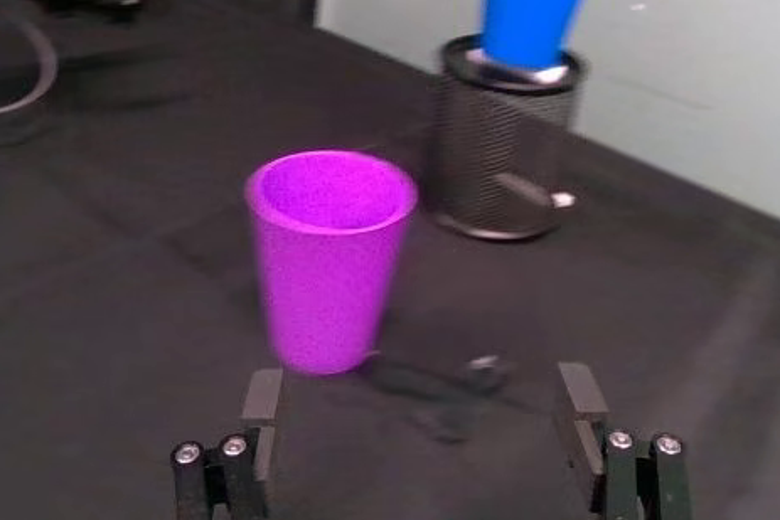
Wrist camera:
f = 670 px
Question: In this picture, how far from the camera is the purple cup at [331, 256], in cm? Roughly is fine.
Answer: 24 cm

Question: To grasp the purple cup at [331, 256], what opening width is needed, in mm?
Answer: 55 mm

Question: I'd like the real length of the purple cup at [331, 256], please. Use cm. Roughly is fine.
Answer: 10 cm

